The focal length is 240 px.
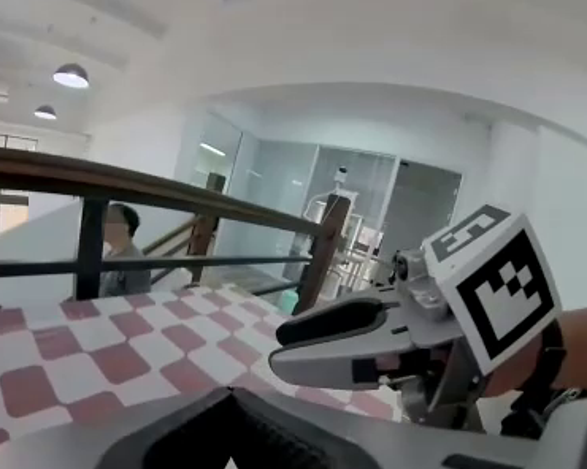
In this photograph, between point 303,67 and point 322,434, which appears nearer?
point 322,434

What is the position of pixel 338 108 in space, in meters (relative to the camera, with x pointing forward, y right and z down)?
(3.137, 0.638, -1.659)

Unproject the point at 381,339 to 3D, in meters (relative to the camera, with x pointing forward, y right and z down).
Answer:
(0.138, 0.056, 0.062)

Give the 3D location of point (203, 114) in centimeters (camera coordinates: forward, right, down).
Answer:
(314.1, -118.6, -175.2)

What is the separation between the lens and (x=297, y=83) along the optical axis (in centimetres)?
196.0

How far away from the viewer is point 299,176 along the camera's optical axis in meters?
4.055

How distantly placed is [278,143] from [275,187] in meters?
0.791

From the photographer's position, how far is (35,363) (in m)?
0.164

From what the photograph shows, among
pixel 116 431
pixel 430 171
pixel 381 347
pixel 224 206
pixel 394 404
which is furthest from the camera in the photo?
pixel 430 171

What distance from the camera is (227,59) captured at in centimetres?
231.6

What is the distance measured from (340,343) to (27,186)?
1.756 ft

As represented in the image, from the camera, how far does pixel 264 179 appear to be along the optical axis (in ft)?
14.135

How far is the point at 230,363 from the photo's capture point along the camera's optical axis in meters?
0.358

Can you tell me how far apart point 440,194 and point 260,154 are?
116.18 inches

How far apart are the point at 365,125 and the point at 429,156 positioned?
940mm

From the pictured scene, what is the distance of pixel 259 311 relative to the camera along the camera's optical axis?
2.059ft

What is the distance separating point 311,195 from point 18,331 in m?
3.943

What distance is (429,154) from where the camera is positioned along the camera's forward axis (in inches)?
126.33

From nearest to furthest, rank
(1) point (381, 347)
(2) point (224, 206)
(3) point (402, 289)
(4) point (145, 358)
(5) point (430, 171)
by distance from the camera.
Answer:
(1) point (381, 347) < (3) point (402, 289) < (4) point (145, 358) < (2) point (224, 206) < (5) point (430, 171)

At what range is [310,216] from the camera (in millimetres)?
3960

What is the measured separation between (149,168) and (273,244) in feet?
7.531

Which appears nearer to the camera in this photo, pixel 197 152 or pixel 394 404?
pixel 394 404

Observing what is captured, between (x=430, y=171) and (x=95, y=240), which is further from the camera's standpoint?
(x=430, y=171)
